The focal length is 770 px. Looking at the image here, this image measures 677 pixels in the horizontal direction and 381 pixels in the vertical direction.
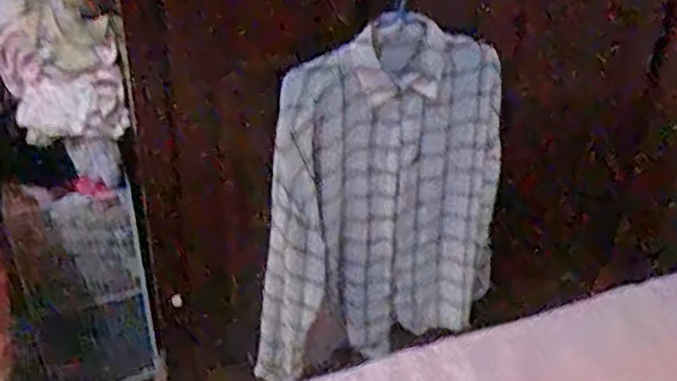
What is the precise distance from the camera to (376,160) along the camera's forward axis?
1279 millimetres

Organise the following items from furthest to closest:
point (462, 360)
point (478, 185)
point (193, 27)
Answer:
point (478, 185) → point (193, 27) → point (462, 360)

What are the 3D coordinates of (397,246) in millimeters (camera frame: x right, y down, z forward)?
(108, 102, 1407)

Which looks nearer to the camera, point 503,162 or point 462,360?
point 462,360

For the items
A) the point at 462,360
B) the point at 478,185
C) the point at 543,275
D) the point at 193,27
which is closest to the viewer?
the point at 462,360

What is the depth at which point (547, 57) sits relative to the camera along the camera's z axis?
1360 mm

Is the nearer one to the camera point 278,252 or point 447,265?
point 278,252

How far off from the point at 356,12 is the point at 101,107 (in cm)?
47.1

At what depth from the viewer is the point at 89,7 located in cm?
129.2

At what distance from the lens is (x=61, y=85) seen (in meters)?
1.276

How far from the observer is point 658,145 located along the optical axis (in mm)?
1476

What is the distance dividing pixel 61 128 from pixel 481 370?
793mm

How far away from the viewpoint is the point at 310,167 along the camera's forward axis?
4.022ft

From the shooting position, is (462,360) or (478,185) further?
(478,185)

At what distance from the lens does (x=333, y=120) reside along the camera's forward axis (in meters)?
1.204

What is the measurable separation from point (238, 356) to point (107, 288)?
31.1 centimetres

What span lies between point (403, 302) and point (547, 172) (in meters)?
0.373

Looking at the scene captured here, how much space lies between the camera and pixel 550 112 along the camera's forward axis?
1.403 meters

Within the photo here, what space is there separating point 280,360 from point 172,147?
0.433 metres

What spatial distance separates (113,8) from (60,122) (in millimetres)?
212

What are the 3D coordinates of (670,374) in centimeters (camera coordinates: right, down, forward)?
(46.6, 25.8, 107.1)

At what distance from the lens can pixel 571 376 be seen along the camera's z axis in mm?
1066

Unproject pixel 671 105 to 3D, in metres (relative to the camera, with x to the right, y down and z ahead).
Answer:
(0.634, -0.161, 1.445)
